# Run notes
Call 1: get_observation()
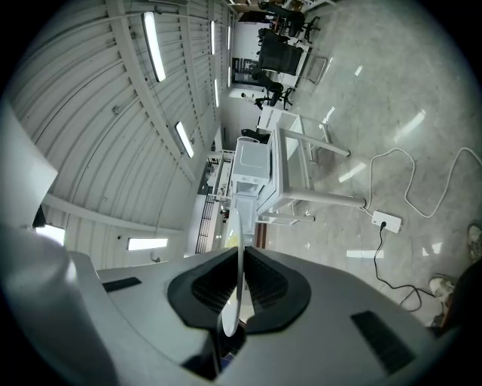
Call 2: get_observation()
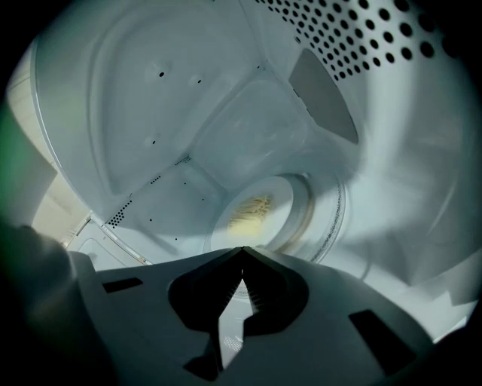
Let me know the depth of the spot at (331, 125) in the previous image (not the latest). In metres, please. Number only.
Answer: 1.06
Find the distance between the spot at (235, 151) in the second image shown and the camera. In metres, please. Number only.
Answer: 0.27
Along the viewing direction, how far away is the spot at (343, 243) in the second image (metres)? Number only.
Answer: 0.06
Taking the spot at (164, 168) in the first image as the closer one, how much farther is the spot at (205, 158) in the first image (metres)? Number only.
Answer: 2.10
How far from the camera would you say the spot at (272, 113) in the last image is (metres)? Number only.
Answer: 0.19
